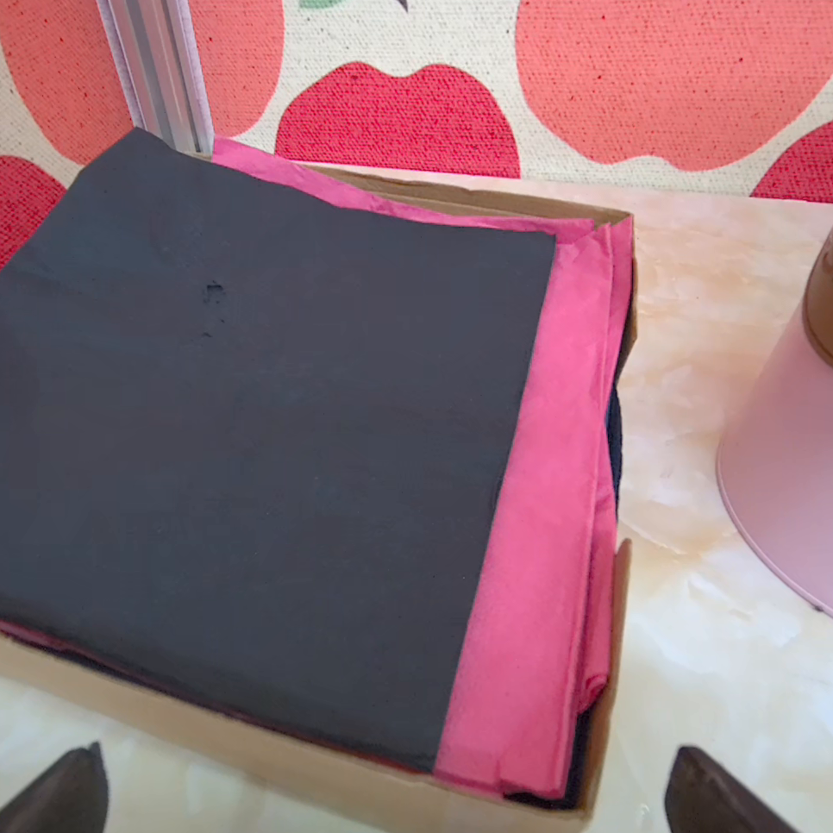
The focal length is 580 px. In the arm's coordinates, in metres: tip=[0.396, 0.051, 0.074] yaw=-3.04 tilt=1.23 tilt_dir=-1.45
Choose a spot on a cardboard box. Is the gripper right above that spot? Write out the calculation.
Cardboard box: at (375, 789)
Going straight down, the gripper lands at: (383, 816)
Gap right in the picture ≈ -0.001 m
Gap up in the picture ≈ 0.005 m
Picture right, in the arm's axes = (cos(yaw), sin(yaw)) = (cos(-3.04), sin(-3.04)) = (-0.995, -0.101)
Picture up, in the arm's axes = (-sin(yaw), cos(yaw)) = (0.101, -0.995)
Move = gap right × picture right + gap up × picture up = -0.001 × (-0.995, -0.101) + 0.005 × (0.101, -0.995) = (0.002, -0.005) m
Goal = tip + move = (0.396, 0.051) + (0.002, -0.005) = (0.398, 0.046) m
Length of the move = √(0.002² + (-0.005)²) = 0.005 m
Lined up (within 0.02 m)? 0.005 < 0.02, so yes
